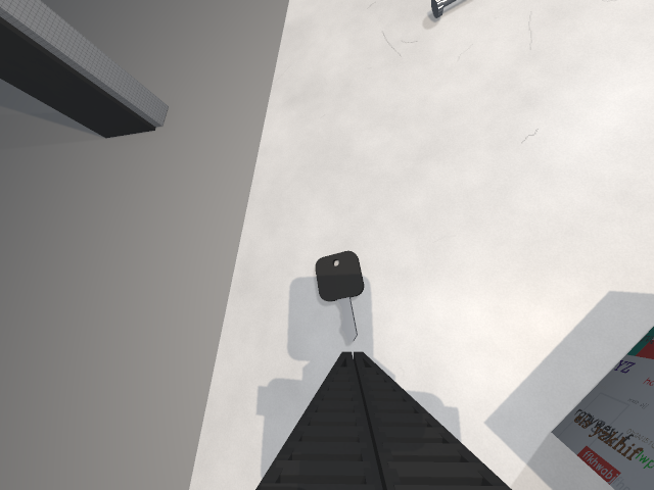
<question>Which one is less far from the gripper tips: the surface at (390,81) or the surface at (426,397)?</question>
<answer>the surface at (426,397)</answer>
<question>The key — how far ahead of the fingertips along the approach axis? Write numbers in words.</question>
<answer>six centimetres</answer>
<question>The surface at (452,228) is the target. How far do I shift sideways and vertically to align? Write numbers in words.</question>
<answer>right: six centimetres, then up: five centimetres</answer>
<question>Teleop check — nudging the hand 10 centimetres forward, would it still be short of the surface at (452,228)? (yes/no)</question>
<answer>no</answer>
